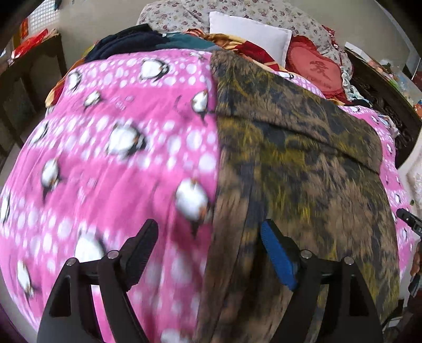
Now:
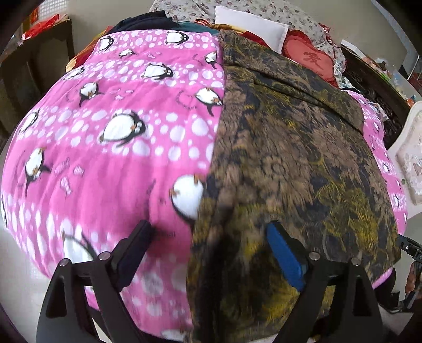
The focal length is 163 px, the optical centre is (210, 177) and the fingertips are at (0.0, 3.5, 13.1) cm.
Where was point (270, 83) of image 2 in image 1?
[282, 141]
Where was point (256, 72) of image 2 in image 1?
[264, 125]
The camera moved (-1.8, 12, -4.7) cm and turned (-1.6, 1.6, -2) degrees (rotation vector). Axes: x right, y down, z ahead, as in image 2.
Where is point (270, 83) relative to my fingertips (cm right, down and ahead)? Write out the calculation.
In image 1: (282, 141)
Lens distortion: too large to triangulate
Depth by eye: about 24.4 cm
Right of the camera: about 10.9 cm
Down from the camera: about -17.0 cm
From the fingertips = (right, down, depth) - fingertips = (10.9, -17.0, 24.4) - (0.0, 3.5, 13.1) = (10.9, -20.5, 11.3) cm
Is that point where the fingertips would close? no
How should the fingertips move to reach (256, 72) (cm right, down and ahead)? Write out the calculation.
In image 1: (264, 125)
Lens distortion: too large to triangulate
Depth by eye: about 24.2 cm
Right of the camera: about 8.5 cm
Down from the camera: about -19.0 cm
From the fingertips = (right, down, depth) - fingertips = (8.5, -19.0, 24.2) - (0.0, 3.5, 13.1) = (8.5, -22.5, 11.1) cm
Is that point where the fingertips would close? no
